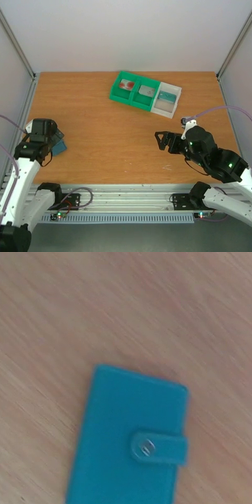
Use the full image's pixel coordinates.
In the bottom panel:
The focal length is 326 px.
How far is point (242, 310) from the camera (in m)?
0.29
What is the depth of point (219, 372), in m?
0.28
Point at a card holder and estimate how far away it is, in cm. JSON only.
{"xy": [128, 446], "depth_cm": 22.8}
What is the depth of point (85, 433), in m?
0.23
